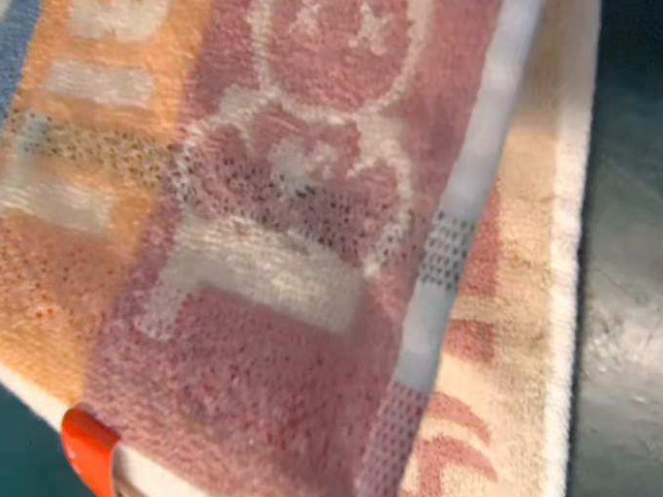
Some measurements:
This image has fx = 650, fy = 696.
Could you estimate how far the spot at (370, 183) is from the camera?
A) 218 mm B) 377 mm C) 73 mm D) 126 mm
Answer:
D
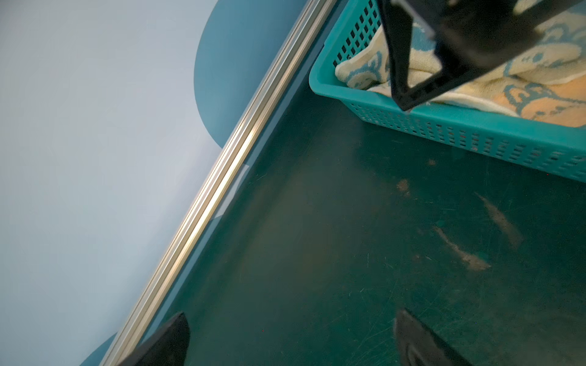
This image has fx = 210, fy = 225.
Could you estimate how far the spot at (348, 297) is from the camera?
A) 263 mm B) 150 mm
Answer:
A
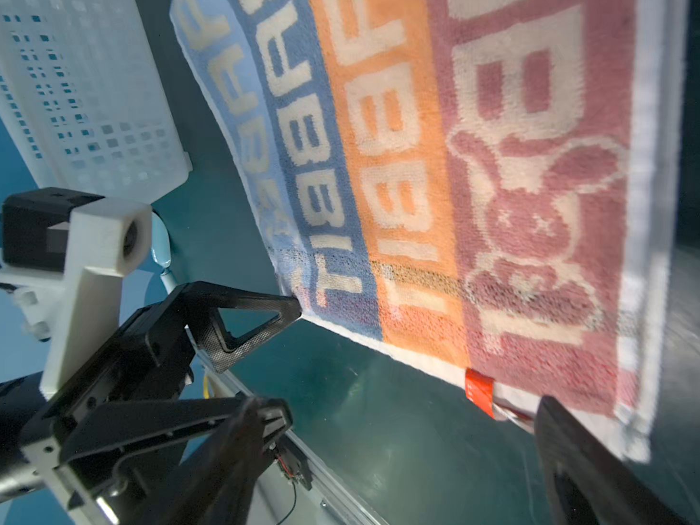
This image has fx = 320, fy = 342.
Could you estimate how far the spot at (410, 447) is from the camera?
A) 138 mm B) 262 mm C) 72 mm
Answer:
B
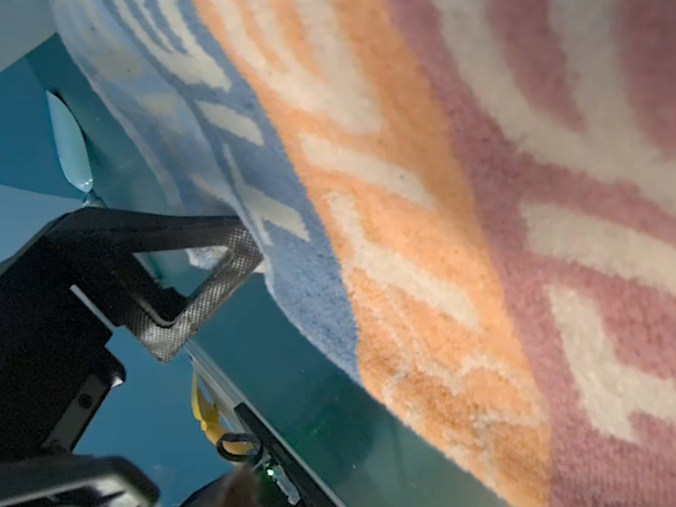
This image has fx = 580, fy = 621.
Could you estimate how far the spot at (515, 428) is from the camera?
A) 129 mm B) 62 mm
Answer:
A
